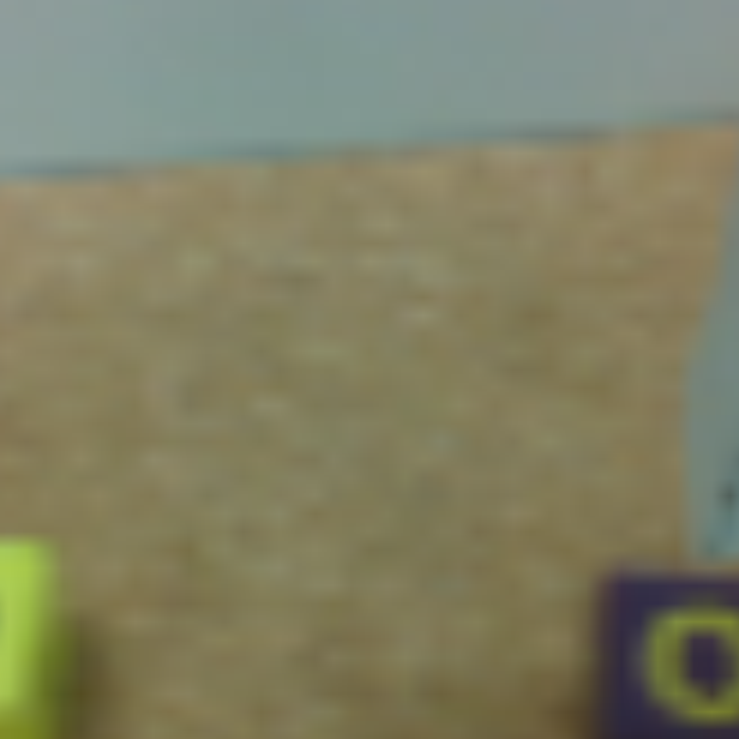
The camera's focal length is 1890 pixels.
The camera sees pixel column 171, row 99 at a depth of 17.3 in.
Of pixel column 675, row 675 and pixel column 405, row 225, nearest the camera position is pixel column 675, row 675.
The vector from pixel column 171, row 99 to pixel column 387, row 387 has a length of 3.7 in.
Pixel column 171, row 567 has a depth from the camera of 14.5 in.
A straight line from pixel column 477, row 99 to pixel column 639, row 387 would be 3.5 in long.
The Euclidean distance from pixel column 405, row 225 to pixel column 675, row 675 measures 5.7 in.
The z-distance from the camera to pixel column 387, row 387 is 15.7 in.
